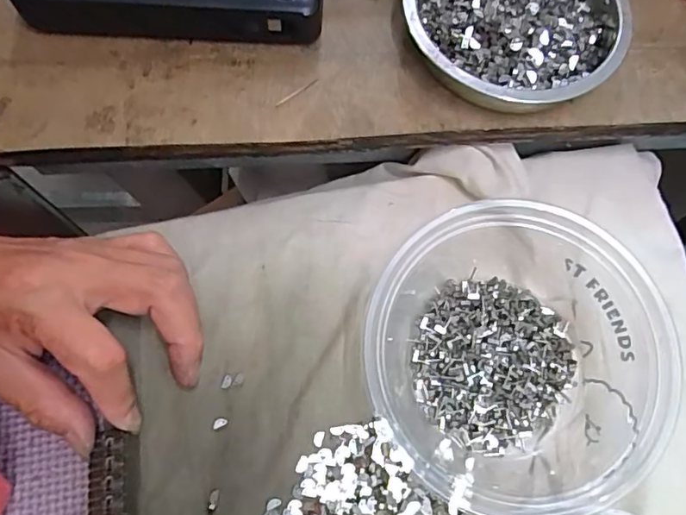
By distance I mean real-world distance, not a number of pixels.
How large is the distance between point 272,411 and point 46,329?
0.101m

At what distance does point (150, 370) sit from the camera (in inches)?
10.77

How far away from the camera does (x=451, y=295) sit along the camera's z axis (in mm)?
280

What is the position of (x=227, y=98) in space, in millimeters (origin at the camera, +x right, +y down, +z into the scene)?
(-60, -85, 298)

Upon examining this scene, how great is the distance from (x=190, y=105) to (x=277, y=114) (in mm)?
45

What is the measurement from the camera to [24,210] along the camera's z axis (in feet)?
1.114

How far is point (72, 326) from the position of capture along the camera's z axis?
0.751 ft

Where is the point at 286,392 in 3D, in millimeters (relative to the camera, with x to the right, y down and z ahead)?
(-26, 65, 266)

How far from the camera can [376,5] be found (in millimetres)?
321

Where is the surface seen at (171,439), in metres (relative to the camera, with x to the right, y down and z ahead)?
(-0.078, 0.085, 0.263)

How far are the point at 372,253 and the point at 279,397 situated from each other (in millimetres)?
88

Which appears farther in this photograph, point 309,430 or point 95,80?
point 95,80

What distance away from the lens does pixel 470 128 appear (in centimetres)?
28.9

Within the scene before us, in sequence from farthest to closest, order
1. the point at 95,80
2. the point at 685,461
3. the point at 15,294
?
the point at 95,80
the point at 685,461
the point at 15,294

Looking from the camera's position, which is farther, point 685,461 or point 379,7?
point 379,7

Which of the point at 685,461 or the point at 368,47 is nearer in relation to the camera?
the point at 685,461

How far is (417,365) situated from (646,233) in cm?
16.0

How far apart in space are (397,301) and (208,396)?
0.103m

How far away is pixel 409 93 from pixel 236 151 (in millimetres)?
100

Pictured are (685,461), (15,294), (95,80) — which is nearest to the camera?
(15,294)

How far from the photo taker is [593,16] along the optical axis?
0.992ft

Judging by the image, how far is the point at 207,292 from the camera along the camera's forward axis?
28.9cm

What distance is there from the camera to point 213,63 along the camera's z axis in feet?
1.011
